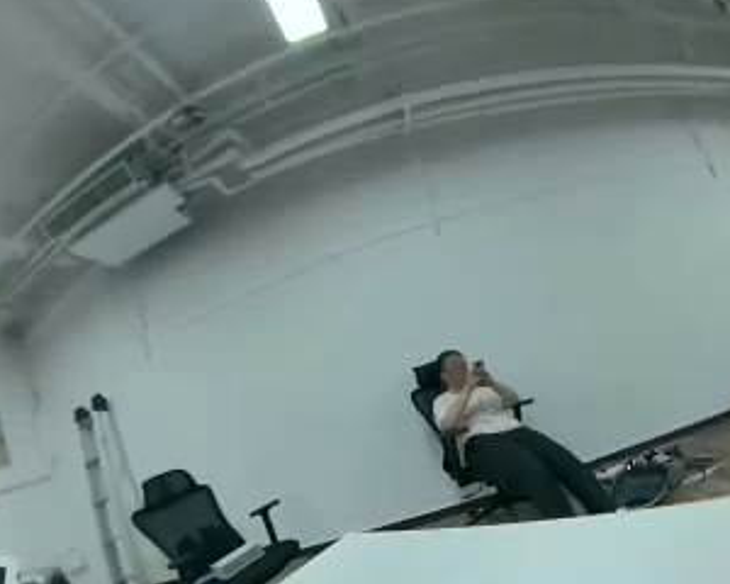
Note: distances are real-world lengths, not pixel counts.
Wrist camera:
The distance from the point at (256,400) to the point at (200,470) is 76 cm.
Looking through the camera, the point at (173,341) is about 287 cm away.
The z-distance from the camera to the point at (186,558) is 131 cm.
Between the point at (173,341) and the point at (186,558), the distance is 186 cm.
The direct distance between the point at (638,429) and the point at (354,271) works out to 238 cm.
